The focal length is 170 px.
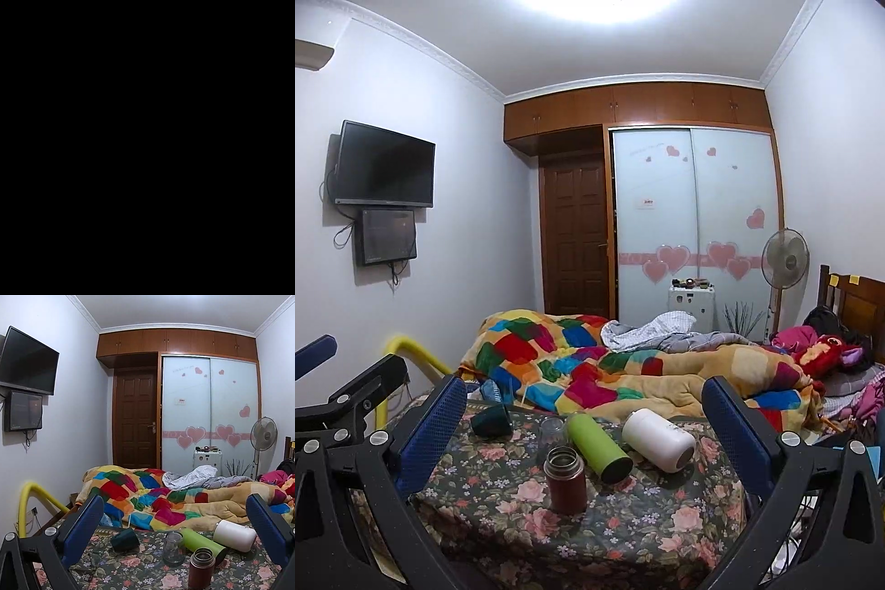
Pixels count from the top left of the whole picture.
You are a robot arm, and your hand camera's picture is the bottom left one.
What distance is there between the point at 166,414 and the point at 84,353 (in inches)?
58.26

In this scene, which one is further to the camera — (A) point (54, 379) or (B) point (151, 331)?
(B) point (151, 331)

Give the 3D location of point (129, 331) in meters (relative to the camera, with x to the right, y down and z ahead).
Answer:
(-0.345, -1.733, 2.276)

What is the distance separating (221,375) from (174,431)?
1.081 meters

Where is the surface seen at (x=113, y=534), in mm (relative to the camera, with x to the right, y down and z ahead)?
(-151, 364, 607)

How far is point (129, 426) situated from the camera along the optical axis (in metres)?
3.059

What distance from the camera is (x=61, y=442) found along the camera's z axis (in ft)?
5.610

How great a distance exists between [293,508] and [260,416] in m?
1.829

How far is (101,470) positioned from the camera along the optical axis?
1201 mm

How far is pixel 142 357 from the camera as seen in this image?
97.61 inches

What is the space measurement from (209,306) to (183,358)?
0.897m

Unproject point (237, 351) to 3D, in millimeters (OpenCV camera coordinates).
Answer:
(1309, -1410, 2060)

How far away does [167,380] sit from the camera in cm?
231.7

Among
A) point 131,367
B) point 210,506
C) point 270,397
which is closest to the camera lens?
point 210,506

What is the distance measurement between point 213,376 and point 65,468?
2.282 metres

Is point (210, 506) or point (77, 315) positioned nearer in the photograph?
point (210, 506)

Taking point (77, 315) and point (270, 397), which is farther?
point (270, 397)

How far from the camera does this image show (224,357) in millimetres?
2103

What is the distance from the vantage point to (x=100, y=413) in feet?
9.192

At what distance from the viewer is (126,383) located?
299.8cm

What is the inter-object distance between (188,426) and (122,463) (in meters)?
1.474

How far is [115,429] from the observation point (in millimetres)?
3109

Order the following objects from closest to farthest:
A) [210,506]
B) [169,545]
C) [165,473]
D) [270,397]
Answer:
[169,545], [210,506], [165,473], [270,397]
